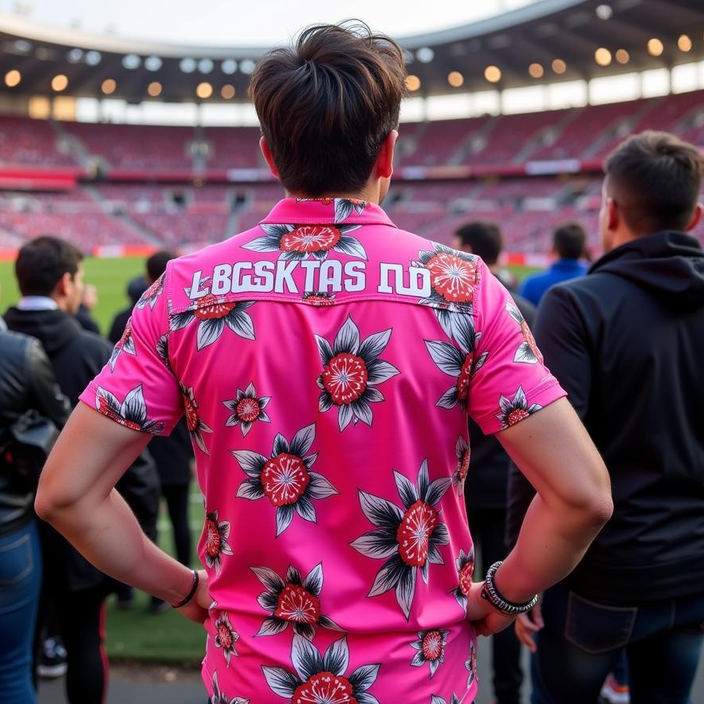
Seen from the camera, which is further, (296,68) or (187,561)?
(187,561)

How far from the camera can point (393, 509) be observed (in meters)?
1.26

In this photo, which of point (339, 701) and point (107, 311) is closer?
point (339, 701)

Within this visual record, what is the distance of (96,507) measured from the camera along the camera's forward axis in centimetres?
130

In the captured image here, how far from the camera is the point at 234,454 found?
1.28 m

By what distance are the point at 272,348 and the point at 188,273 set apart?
0.75 ft

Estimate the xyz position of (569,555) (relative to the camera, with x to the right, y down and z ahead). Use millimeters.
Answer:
(421, 394, 1331)

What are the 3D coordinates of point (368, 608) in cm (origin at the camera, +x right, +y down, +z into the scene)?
(3, 47, 126)

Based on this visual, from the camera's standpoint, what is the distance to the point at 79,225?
41.1 metres

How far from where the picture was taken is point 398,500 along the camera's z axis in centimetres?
126

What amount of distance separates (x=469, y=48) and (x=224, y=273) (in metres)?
42.4

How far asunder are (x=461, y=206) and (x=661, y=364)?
43322 millimetres

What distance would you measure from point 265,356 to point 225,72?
4901 centimetres

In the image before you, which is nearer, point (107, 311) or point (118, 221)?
point (107, 311)

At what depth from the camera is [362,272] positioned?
124cm

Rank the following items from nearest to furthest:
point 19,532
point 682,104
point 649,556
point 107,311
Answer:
point 649,556 → point 19,532 → point 107,311 → point 682,104

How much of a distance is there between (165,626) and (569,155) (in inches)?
1678

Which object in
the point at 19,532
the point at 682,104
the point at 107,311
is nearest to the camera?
the point at 19,532

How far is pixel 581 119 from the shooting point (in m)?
43.3

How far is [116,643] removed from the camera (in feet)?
12.9

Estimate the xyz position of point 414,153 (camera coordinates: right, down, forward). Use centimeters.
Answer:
(440, -1392, 4843)

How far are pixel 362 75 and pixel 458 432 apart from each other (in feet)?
2.21

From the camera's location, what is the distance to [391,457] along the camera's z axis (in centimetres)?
123
